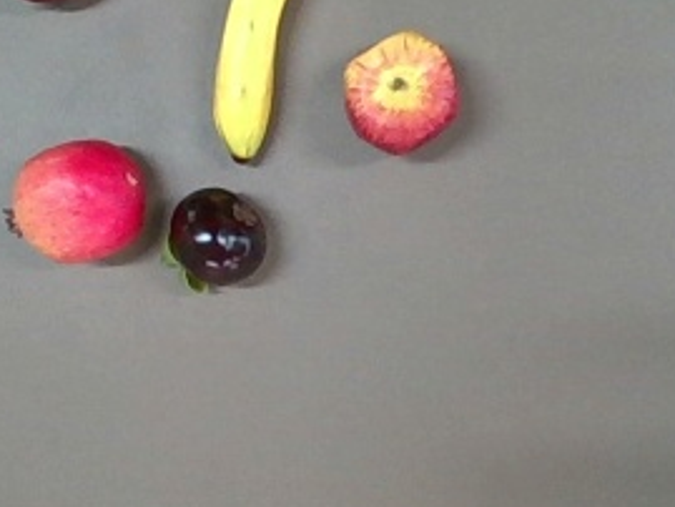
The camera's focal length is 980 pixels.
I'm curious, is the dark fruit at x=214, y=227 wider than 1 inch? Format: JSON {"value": true}
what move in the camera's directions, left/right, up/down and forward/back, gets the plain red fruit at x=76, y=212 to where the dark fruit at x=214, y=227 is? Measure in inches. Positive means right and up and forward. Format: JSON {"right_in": 3.2, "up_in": -0.3, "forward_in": 0.3}
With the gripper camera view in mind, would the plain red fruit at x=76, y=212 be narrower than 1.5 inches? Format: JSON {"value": false}
